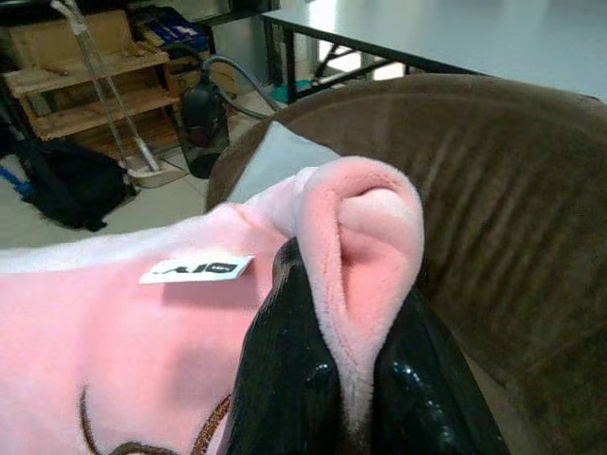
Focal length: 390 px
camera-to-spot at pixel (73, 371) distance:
10.9 centimetres
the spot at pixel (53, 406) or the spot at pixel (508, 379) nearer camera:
the spot at pixel (53, 406)
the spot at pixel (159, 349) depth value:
10.8 centimetres
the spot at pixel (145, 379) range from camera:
10.4 centimetres
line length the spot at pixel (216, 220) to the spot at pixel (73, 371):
5.9 centimetres
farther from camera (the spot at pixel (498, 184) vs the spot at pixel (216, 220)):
the spot at pixel (498, 184)
